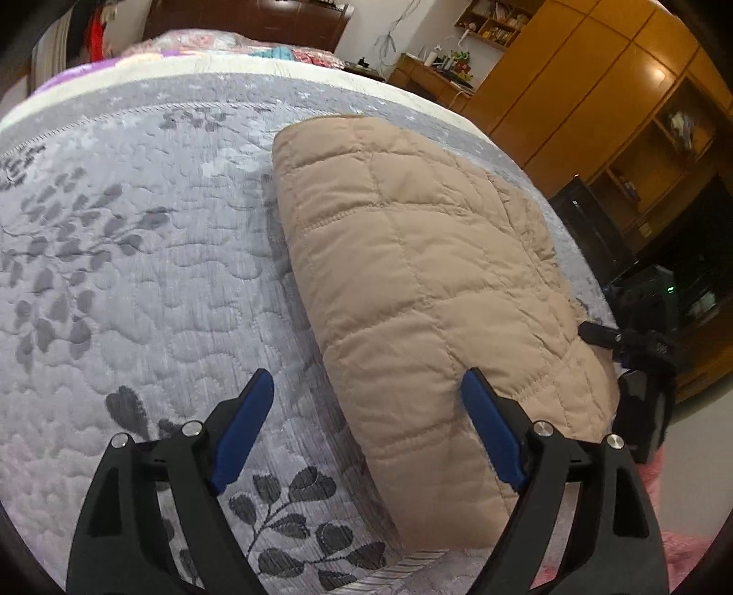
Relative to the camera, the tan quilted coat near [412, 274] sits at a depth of 151 millimeters.
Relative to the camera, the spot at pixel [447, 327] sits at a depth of 138 millimeters.
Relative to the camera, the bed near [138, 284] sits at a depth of 138 millimeters.
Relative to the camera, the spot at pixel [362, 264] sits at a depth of 157 millimeters.
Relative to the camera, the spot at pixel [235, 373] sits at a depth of 148 millimeters.
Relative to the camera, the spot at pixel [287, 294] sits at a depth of 190 millimeters.
